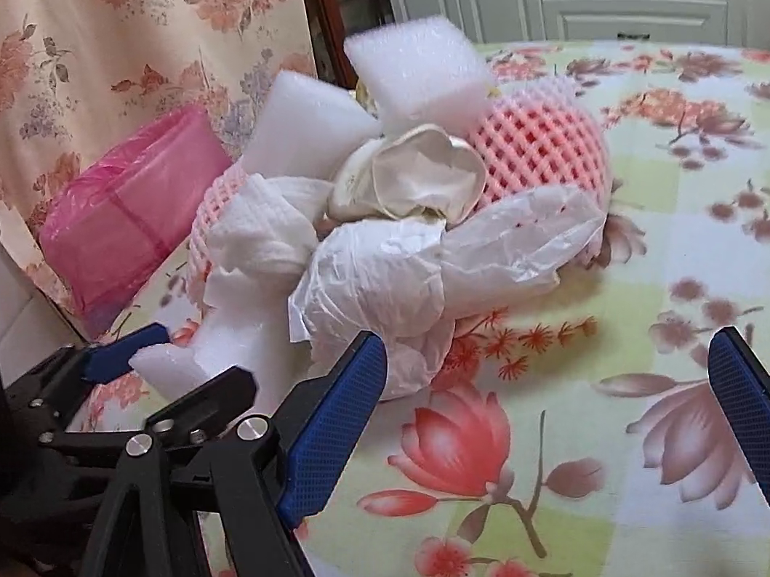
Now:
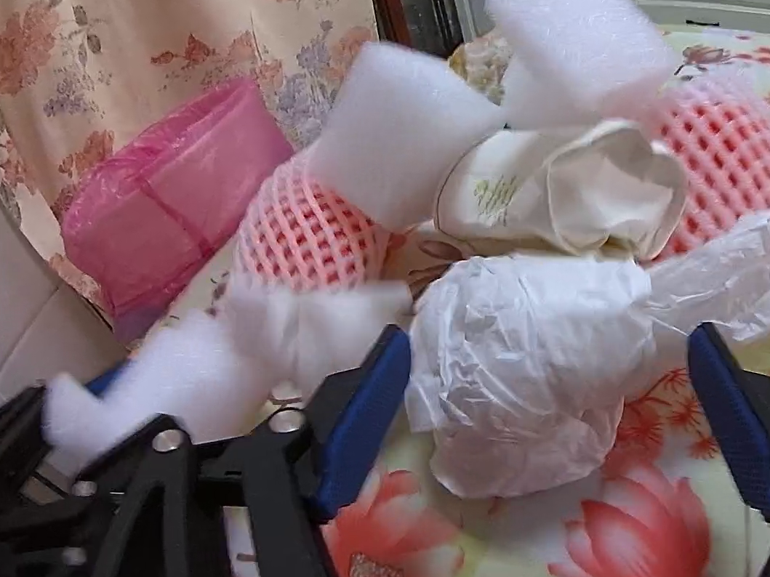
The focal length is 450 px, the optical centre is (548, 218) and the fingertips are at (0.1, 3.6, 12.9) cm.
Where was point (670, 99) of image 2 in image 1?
[489, 106]
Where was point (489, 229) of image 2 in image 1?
[348, 207]
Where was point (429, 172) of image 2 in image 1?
[319, 172]
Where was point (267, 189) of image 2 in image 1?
[206, 195]
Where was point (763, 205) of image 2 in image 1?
[557, 182]
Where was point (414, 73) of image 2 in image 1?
[313, 97]
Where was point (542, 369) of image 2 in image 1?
[355, 292]
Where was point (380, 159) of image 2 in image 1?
[286, 165]
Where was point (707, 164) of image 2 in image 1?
[511, 153]
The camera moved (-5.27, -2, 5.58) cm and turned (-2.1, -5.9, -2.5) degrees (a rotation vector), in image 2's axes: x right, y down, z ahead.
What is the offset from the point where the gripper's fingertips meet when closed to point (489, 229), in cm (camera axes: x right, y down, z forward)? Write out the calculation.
In image 1: (348, 207)
Lens distortion: too large to triangulate
Depth ≈ 14.6 cm
Right of the camera = (x − centre x) × depth / focal length = (489 − 548) × 14.6 / 450 = -1.9 cm
Down from the camera = (y − centre y) × depth / focal length = (229 − 218) × 14.6 / 450 = 0.4 cm
Offset = (right, down, depth) − fingertips = (-1.9, 0.4, 14.6) − (0.1, 3.6, 12.9) = (-2.0, -3.2, 1.7) cm
Is that point where the fingertips would close? no
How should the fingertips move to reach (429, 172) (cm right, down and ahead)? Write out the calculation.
In image 1: (319, 172)
Lens distortion: too large to triangulate
Depth ≈ 17.5 cm
Right of the camera ≈ -4.8 cm
Down from the camera ≈ -1.9 cm
Offset = (right, down, depth) − fingertips = (-4.8, -1.9, 17.5) − (0.1, 3.6, 12.9) = (-4.9, -5.5, 4.6) cm
Is that point where the fingertips would close? no
